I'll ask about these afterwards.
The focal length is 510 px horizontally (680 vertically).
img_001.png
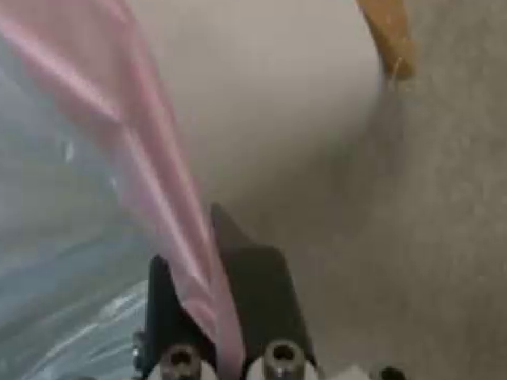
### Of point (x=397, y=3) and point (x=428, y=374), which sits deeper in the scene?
point (x=397, y=3)

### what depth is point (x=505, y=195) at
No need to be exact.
45 cm

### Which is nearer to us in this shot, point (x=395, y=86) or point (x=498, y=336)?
point (x=498, y=336)

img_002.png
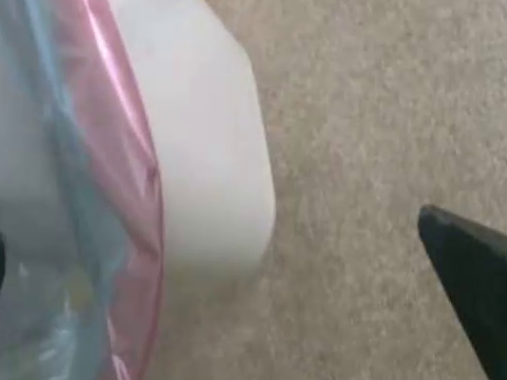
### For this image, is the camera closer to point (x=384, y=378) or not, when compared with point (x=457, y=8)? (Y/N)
Y

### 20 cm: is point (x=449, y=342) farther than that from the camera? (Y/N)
Y

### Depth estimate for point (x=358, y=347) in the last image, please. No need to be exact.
42 cm

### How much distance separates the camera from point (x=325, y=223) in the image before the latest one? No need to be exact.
55 cm

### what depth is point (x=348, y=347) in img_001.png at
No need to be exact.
50 cm

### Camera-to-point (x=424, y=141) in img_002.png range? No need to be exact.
49 cm

